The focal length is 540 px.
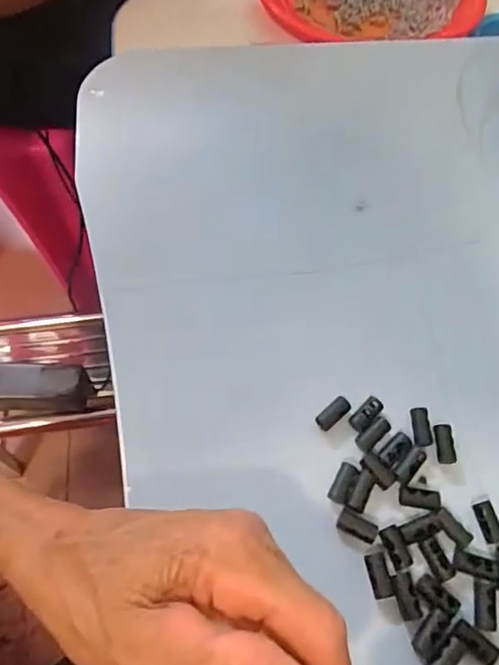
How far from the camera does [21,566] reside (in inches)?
8.09

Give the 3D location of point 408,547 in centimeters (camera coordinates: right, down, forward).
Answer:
(7.2, 9.6, 24.8)

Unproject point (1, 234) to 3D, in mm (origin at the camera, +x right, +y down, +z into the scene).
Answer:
(-558, -222, 1234)

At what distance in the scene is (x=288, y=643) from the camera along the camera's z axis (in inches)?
7.30

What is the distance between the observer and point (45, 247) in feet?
2.742

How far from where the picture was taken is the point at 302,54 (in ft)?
1.245

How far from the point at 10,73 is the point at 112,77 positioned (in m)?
0.372

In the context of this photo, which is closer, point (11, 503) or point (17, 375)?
point (11, 503)

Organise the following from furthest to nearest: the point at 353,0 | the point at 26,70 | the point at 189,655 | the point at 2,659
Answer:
the point at 26,70 → the point at 353,0 → the point at 2,659 → the point at 189,655

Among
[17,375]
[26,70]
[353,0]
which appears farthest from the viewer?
[17,375]

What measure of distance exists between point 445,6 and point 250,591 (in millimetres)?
578

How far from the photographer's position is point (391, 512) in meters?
0.259

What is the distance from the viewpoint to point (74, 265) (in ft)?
2.786

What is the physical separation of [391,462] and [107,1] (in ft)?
1.789

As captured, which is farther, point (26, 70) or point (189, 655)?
point (26, 70)

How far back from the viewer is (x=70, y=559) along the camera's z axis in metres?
0.197

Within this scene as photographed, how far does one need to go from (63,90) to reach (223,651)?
682mm

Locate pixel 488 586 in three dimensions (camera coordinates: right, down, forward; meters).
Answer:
(0.103, 0.110, 0.238)

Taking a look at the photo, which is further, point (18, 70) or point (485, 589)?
point (18, 70)

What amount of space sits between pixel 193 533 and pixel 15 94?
697mm

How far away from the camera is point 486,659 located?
0.226 m

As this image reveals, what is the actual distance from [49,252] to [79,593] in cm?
72.8

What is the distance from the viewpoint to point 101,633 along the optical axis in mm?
179
